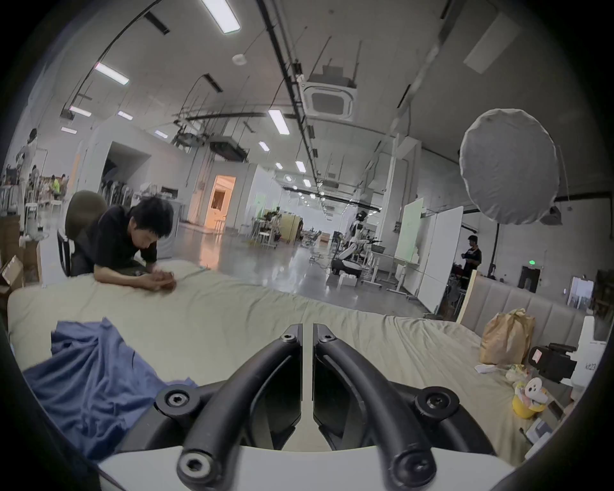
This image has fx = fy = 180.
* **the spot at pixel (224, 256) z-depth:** 11.7 feet.
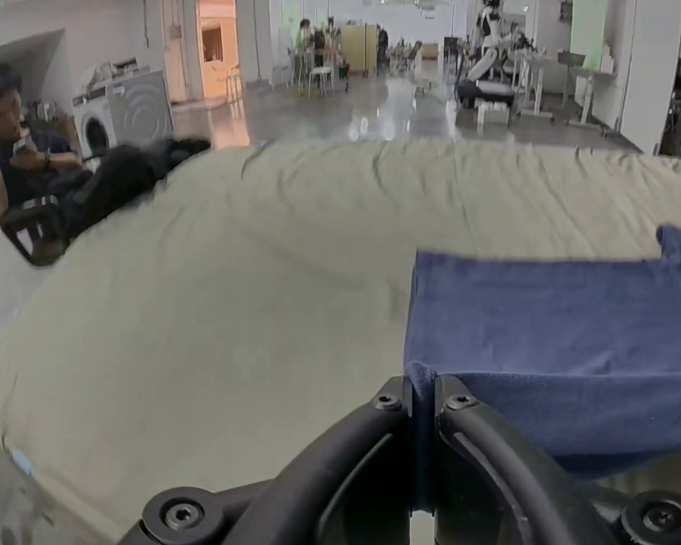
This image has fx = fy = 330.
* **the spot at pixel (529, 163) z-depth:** 2.6 feet.
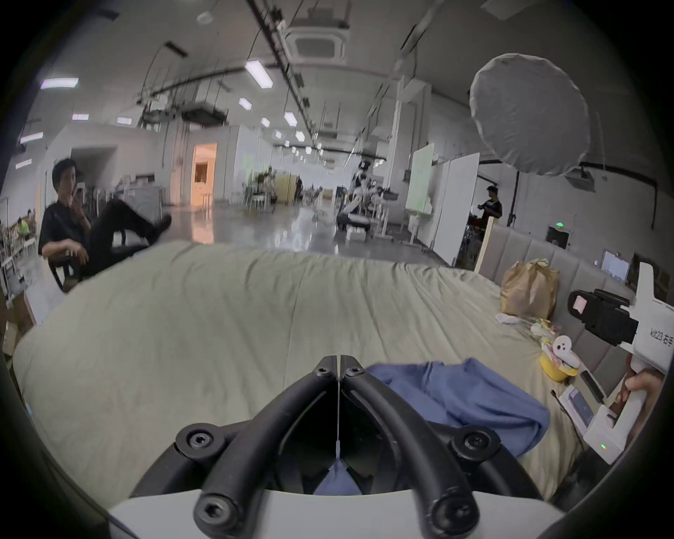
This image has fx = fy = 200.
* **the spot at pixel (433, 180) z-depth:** 11.7 feet.
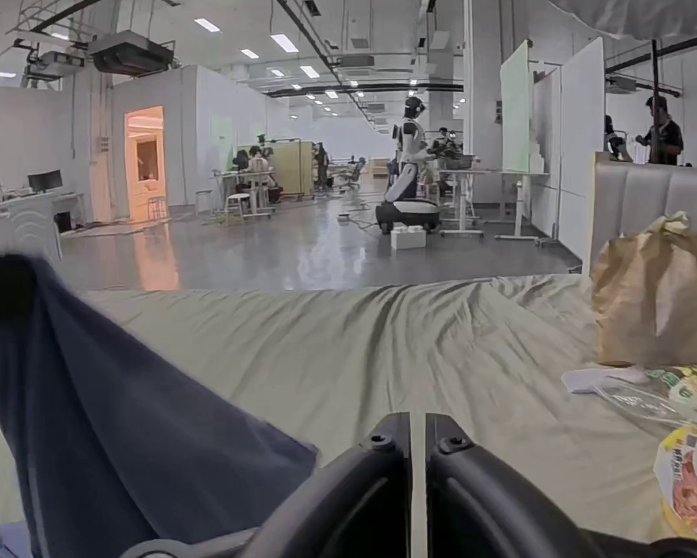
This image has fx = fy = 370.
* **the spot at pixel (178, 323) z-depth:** 2.9 feet.
